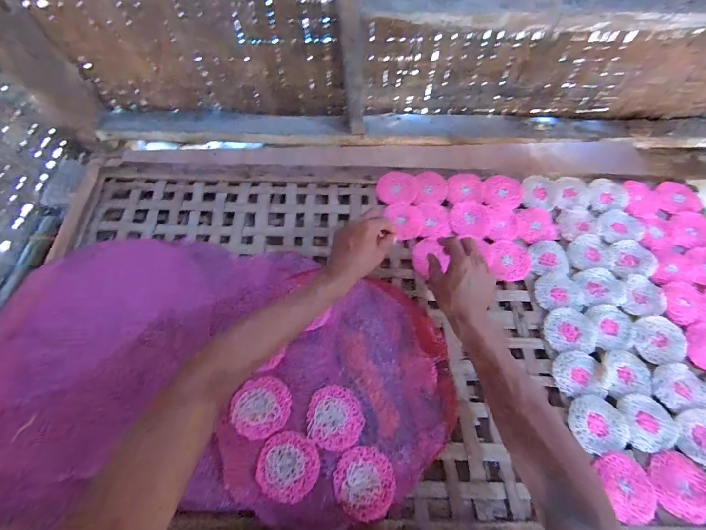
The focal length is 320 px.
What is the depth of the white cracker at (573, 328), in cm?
52.6
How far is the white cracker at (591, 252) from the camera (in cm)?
58.5
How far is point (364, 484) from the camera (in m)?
0.407
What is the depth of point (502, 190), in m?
0.623
